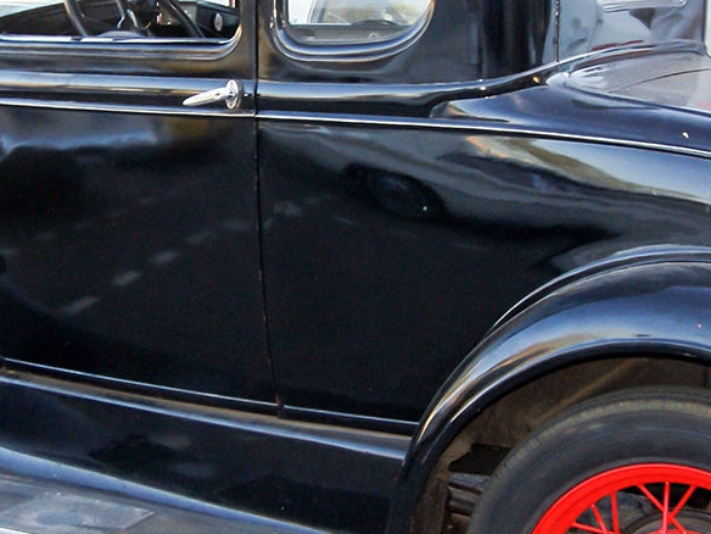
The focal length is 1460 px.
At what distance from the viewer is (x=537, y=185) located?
110 inches

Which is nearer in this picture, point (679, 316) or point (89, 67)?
point (679, 316)

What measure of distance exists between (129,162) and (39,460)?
0.77 m

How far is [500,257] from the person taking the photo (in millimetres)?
2845

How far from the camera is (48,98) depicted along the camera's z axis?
3.33 metres

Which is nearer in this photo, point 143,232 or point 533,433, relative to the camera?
point 533,433

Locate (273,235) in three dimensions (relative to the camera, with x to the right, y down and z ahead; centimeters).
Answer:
(-17, -6, 307)

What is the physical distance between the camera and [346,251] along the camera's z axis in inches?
118

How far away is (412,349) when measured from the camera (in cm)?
298

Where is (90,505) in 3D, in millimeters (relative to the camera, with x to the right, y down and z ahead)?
(-597, 537, 3256)

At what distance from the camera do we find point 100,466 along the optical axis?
3.38m

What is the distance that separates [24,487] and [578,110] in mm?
1561

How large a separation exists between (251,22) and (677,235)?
3.26 feet

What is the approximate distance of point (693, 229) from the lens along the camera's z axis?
2.68m

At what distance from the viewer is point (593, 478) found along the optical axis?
2558 mm

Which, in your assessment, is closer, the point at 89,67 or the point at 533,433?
the point at 533,433

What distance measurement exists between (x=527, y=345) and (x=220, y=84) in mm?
922

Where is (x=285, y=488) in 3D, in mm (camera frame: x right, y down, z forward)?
(-151, 477, 3129)

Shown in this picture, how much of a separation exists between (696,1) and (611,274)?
4.04ft

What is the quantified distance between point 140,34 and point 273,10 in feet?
1.40

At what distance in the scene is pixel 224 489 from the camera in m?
3.21
